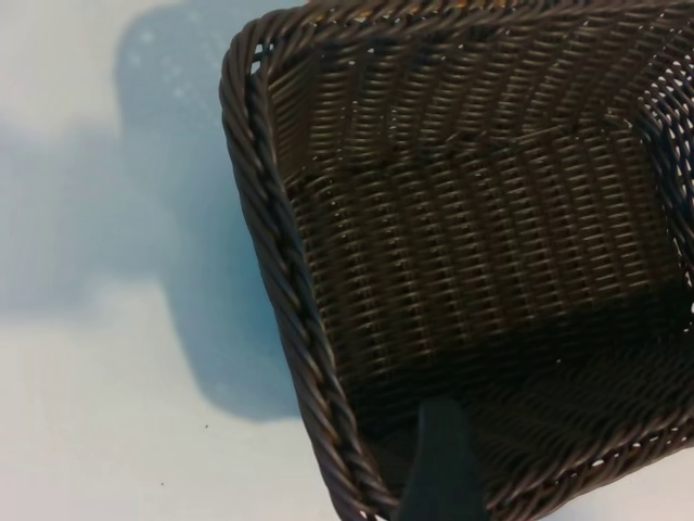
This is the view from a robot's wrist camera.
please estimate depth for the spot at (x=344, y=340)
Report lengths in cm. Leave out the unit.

18.7

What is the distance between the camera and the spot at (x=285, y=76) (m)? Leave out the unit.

0.143

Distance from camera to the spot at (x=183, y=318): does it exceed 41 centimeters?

nope

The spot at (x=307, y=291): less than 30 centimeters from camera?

yep

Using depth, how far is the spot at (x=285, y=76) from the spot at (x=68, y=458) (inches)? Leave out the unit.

4.9

